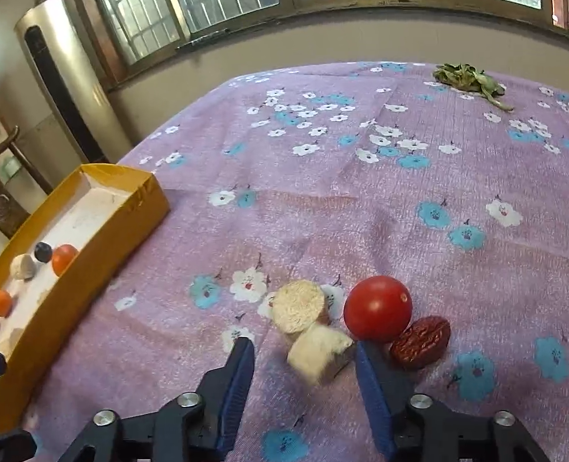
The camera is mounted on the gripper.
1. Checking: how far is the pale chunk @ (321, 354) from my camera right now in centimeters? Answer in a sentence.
The distance from the camera to the pale chunk @ (321, 354) is 10.7 centimetres.
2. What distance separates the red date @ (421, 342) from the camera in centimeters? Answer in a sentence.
The red date @ (421, 342) appears at a camera distance of 10.5 centimetres.
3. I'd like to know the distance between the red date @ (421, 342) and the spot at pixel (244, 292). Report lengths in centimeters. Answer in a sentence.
A string stretched from the red date @ (421, 342) to the spot at pixel (244, 292) would measure 10.2 centimetres.
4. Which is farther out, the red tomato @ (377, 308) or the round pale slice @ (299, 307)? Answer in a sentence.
Between the red tomato @ (377, 308) and the round pale slice @ (299, 307), the greater distance from the camera belongs to the round pale slice.
